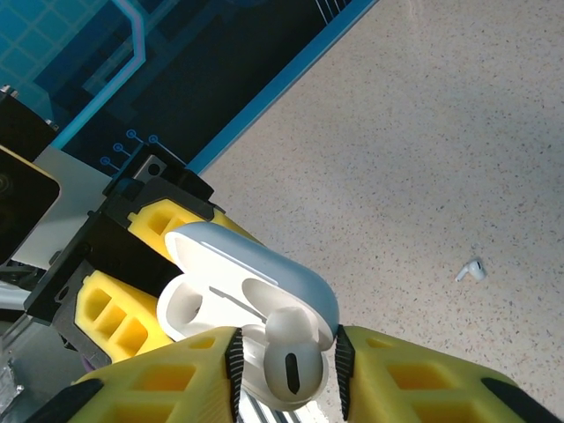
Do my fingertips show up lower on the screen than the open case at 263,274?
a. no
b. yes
b. yes
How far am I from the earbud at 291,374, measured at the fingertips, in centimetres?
1.0 cm
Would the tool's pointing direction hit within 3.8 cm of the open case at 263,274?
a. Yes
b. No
a. Yes
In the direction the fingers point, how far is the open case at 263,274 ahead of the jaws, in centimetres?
0.6 cm
